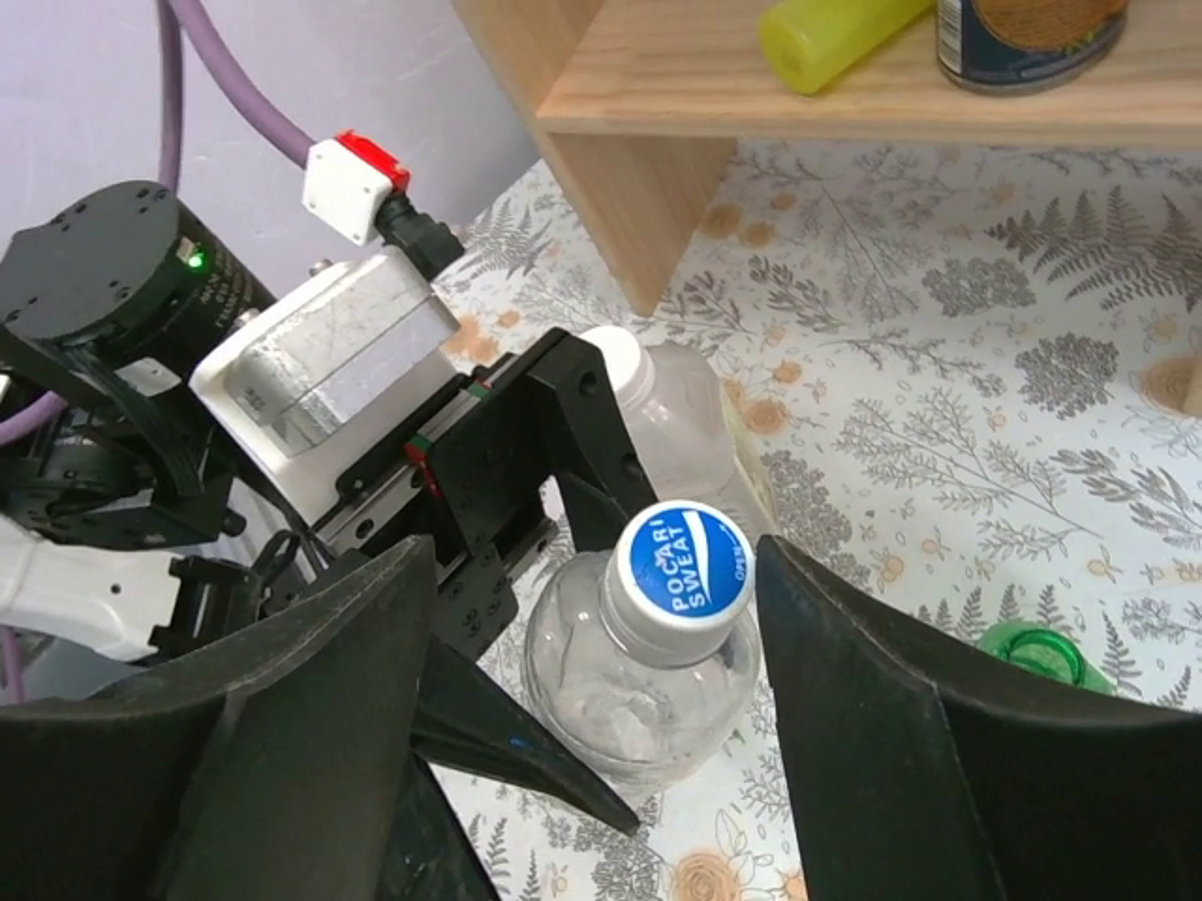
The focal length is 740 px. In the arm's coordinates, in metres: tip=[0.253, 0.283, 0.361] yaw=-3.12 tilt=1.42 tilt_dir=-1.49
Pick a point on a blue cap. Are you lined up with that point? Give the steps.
Blue cap: pixel (686, 582)
Going straight down, the gripper lands at: (611, 569)
Gap right in the image ≈ 0.015 m
Gap up in the image ≈ -0.003 m
Image right, in the arm's axes = (cos(yaw), sin(yaw)) = (cos(-3.12), sin(-3.12)) = (-1.000, -0.022)
Image up, in the arm's axes = (-sin(yaw), cos(yaw)) = (0.022, -1.000)
Move = gap right × image right + gap up × image up = 0.015 × (-1.000, -0.022) + (-0.003) × (0.022, -1.000) = (-0.015, 0.003) m
Target = tip + move = (0.253, 0.283) + (-0.015, 0.003) = (0.238, 0.286) m
Distance to move = √((-0.015)² + 0.003²) = 0.015 m
Lined up (within 0.02 m)? 0.015 < 0.02, so yes
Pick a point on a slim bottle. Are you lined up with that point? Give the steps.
Slim bottle: pixel (667, 404)
Going straight down, the gripper lands at: (611, 569)
Gap right in the image ≈ -0.025 m (measured parallel to the ground, though from here the point appears right of the landing spot)
Gap up in the image ≈ 0.134 m
Image right, in the arm's axes = (cos(yaw), sin(yaw)) = (cos(-3.12), sin(-3.12)) = (-1.000, -0.022)
Image up, in the arm's axes = (-sin(yaw), cos(yaw)) = (0.022, -1.000)
Move = gap right × image right + gap up × image up = -0.025 × (-1.000, -0.022) + 0.134 × (0.022, -1.000) = (0.028, -0.133) m
Target = tip + move = (0.253, 0.283) + (0.028, -0.133) = (0.281, 0.150) m
Distance to move = √(0.028² + (-0.133)²) = 0.136 m
Lined up (within 0.02 m)? 0.136 ≥ 0.02, so no
